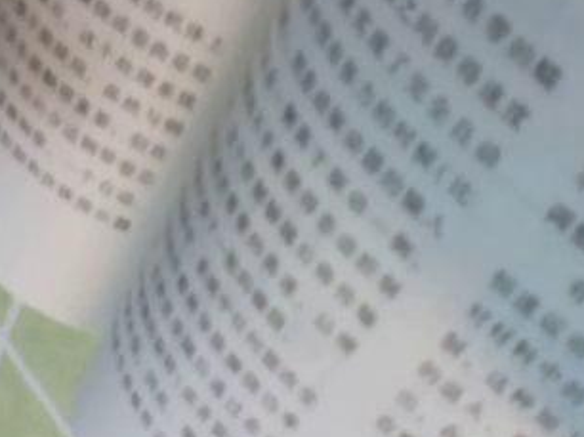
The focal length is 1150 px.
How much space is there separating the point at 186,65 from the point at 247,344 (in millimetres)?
43

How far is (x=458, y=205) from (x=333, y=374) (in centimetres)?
3.0

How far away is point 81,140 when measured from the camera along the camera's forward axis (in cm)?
18.2

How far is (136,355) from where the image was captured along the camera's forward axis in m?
0.172

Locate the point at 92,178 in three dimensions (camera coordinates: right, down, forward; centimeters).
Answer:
(-3.1, -0.6, 18.4)

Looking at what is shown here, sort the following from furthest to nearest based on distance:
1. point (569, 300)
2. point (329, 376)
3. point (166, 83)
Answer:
1. point (166, 83)
2. point (329, 376)
3. point (569, 300)

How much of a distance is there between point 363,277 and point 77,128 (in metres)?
0.063

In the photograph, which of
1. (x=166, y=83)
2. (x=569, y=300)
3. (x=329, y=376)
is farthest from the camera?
(x=166, y=83)

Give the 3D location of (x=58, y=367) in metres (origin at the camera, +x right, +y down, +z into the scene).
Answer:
(-0.048, 0.031, 0.237)

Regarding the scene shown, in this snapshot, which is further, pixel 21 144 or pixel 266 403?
pixel 21 144

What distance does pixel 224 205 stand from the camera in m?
0.156

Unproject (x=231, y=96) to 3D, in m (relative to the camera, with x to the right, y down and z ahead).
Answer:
(-0.008, -0.017, 0.165)

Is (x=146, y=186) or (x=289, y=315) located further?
(x=146, y=186)

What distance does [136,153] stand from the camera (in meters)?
0.179

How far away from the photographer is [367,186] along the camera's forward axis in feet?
0.452

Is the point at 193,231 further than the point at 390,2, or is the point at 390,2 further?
the point at 193,231

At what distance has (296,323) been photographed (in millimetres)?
148

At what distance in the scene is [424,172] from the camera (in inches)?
5.21

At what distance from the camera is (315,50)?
143mm

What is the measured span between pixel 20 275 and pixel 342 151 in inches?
3.22

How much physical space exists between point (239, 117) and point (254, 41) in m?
0.012

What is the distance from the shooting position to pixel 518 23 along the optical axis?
122 millimetres

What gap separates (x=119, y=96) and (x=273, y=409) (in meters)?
0.055
